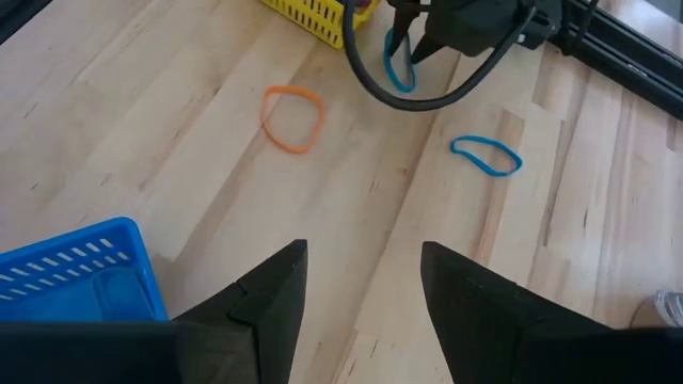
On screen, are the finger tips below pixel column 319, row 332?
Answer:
Nope
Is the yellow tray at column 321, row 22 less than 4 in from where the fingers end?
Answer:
Nope
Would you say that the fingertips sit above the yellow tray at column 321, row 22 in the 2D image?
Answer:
Nope
